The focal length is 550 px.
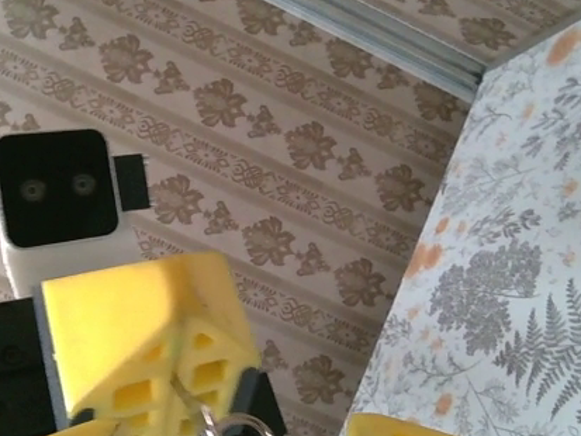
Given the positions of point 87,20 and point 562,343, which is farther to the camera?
point 87,20

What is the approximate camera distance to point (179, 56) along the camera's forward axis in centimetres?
72.1

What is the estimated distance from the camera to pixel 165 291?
0.384ft

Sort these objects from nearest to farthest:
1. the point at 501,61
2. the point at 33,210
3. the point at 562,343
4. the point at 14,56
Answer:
1. the point at 33,210
2. the point at 562,343
3. the point at 14,56
4. the point at 501,61

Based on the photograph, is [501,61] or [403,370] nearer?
[403,370]

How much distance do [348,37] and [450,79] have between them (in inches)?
6.02

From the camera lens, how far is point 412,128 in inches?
31.01

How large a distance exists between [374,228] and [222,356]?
2.129ft

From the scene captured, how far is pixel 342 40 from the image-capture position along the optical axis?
2.532 ft

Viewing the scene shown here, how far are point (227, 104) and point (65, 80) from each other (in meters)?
0.212

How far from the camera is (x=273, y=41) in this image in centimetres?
75.1

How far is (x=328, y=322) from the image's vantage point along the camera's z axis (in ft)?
2.439

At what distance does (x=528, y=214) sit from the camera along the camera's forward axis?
49.7cm

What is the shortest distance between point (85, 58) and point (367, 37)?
37.8cm

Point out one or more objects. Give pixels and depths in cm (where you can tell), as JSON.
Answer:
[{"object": "silvery wire ring", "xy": [249, 435]}, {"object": "small key", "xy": [189, 398], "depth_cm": 13.4}]

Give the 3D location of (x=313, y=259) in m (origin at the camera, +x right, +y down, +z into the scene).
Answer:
(0.028, 0.056, 0.745)

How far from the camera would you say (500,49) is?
73.8 cm

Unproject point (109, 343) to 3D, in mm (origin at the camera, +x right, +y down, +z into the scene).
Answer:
(-40, 28, 118)
